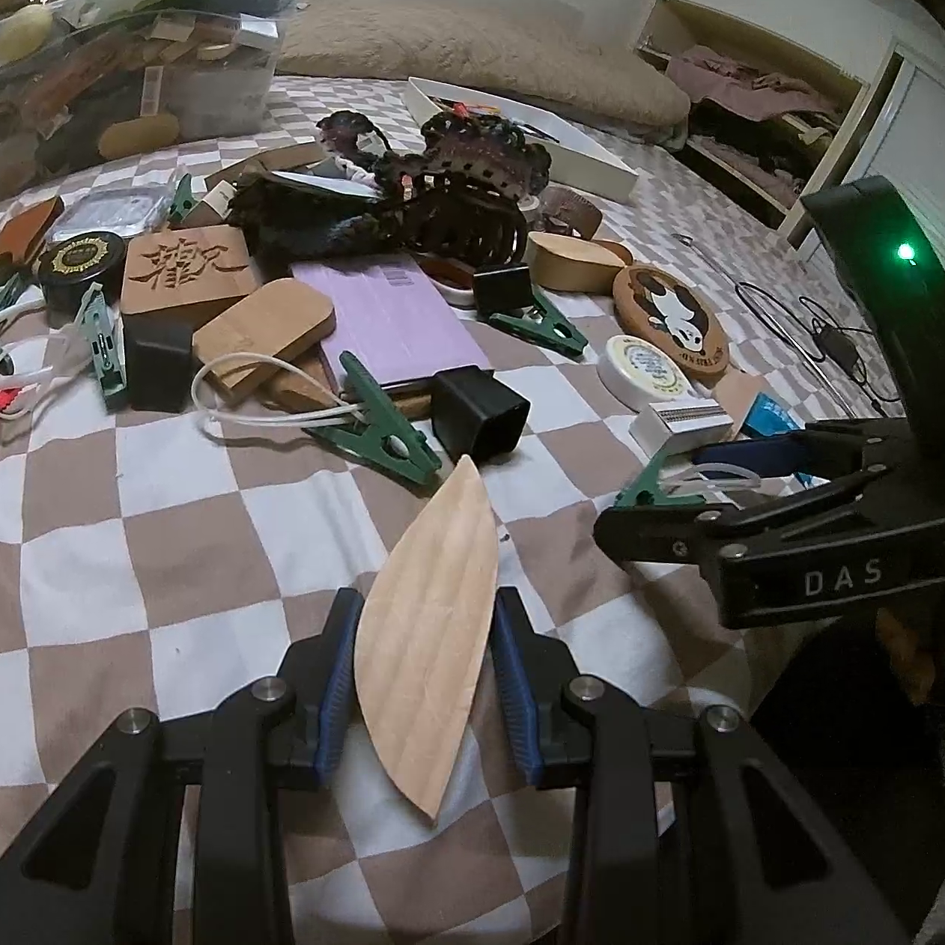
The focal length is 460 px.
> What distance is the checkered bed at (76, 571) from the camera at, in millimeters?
It's about 102 millimeters away.
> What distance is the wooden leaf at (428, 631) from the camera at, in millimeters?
It's about 102 millimeters away.
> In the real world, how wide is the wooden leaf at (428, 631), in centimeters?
Just about 3.0 centimeters.
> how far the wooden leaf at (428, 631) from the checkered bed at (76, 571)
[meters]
0.100 meters or so.
